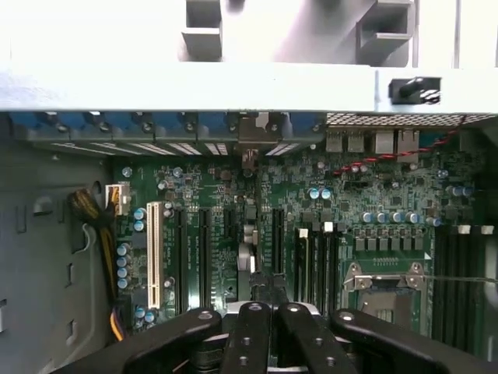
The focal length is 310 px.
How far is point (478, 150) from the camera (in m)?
0.27
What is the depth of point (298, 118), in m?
0.14
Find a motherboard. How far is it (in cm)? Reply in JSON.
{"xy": [348, 234], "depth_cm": 26.3}
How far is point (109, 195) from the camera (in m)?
0.23
